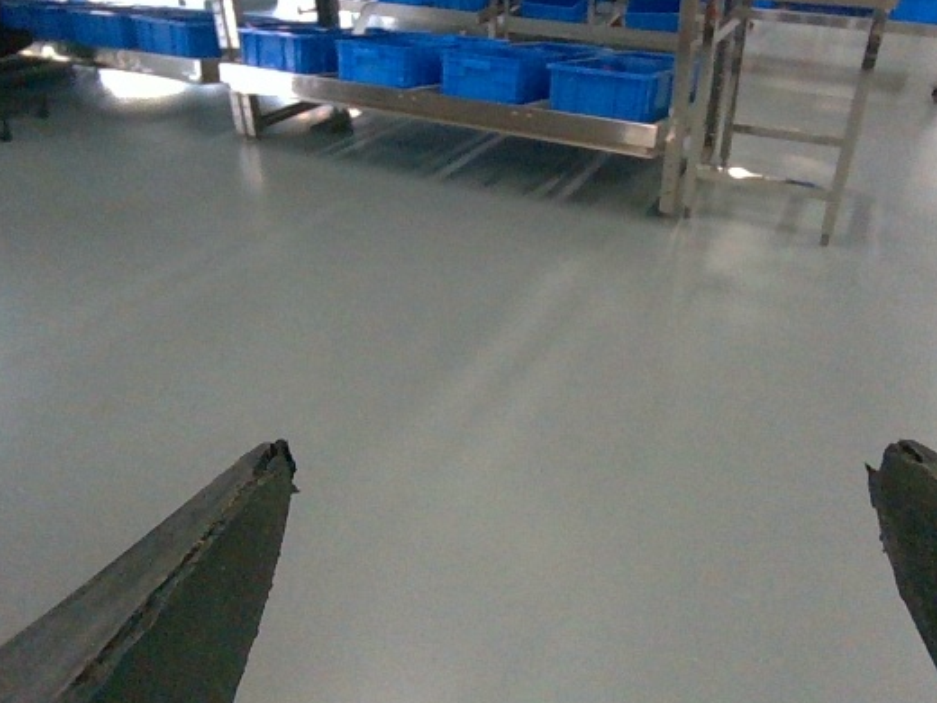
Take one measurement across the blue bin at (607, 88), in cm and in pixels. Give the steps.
Actual span ≈ 39.8 cm
Edges: (550, 88), (671, 88)
Apparent span = 671 - 550 = 121 px
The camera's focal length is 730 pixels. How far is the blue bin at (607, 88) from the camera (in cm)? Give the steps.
Depth = focal length · actual span / apparent span = 730 · 39.8 / 121 = 240.1 cm
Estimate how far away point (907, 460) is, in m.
0.094
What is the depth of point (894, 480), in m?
0.096
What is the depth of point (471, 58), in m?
2.511
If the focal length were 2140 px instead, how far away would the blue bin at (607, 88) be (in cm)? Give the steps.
Depth = focal length · actual span / apparent span = 2140 · 39.8 / 121 = 703.9 cm
